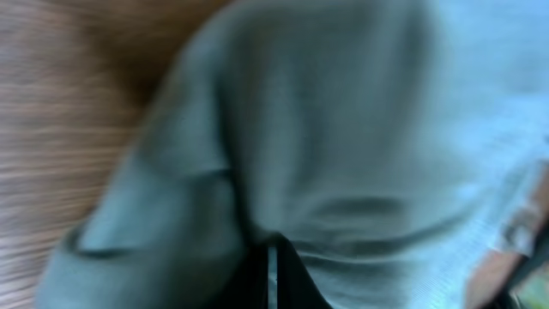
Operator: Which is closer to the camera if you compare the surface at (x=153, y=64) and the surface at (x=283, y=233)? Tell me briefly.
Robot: Closer: the surface at (x=153, y=64)
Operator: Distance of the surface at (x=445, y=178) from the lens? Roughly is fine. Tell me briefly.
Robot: That's 15 cm.
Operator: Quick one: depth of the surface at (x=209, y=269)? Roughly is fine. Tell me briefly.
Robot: Depth: 9 cm.
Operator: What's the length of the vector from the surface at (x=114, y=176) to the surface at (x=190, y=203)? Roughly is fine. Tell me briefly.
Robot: Somewhere around 2 cm.
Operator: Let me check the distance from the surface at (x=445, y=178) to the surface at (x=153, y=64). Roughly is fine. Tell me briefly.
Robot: About 15 cm, straight-line.
